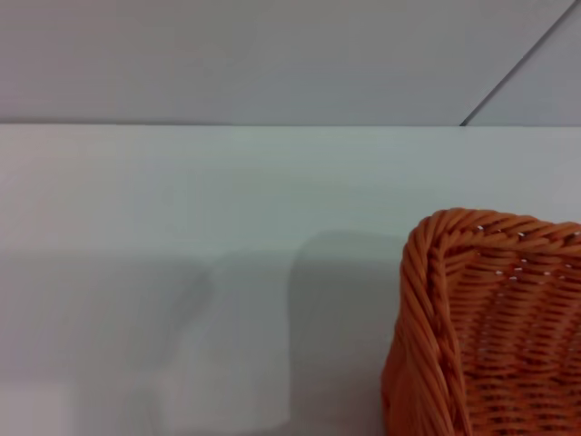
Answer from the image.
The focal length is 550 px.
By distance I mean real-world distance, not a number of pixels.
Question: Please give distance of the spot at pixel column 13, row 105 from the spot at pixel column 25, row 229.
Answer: 0.061 m

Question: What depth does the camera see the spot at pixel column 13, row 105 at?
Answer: 0.262 m

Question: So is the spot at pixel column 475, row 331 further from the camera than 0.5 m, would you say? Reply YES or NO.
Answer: NO

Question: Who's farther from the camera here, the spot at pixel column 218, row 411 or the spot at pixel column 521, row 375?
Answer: The spot at pixel column 521, row 375

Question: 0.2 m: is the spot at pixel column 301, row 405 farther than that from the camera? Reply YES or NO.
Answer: YES

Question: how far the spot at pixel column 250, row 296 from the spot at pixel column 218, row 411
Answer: 0.055 m

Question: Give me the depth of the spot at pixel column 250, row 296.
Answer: 0.266 m

